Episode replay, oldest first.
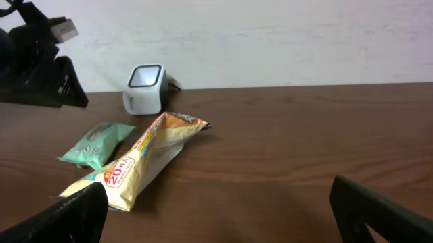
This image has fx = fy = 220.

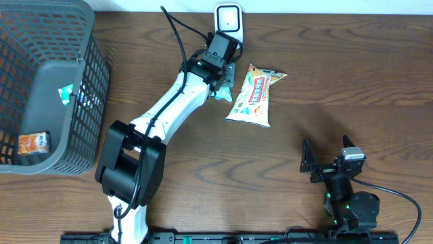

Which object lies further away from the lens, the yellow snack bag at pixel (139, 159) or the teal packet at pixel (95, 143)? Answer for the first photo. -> The teal packet.
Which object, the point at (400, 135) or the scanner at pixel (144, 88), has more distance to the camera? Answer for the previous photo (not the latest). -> The scanner at pixel (144, 88).
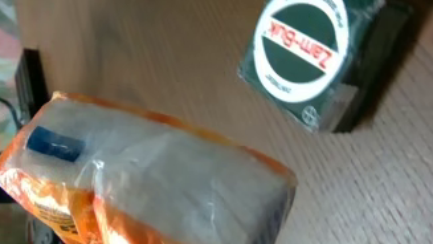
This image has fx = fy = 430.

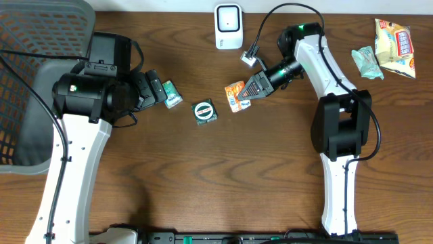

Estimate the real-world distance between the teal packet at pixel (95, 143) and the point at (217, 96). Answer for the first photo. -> 311 mm.
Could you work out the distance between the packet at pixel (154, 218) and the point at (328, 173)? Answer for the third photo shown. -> 175 mm.
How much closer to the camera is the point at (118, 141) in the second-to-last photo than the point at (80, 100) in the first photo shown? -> 252 mm.
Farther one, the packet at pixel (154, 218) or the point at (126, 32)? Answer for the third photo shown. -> The point at (126, 32).
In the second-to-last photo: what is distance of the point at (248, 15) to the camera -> 273 mm.
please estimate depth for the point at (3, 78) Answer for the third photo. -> 1105 mm.
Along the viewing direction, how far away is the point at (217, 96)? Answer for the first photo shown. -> 575 mm.
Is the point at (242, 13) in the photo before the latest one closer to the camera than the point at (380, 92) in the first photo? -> Yes.
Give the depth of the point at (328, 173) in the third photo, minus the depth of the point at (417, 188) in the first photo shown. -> -61 mm.
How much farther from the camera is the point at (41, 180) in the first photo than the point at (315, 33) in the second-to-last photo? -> 156 mm.
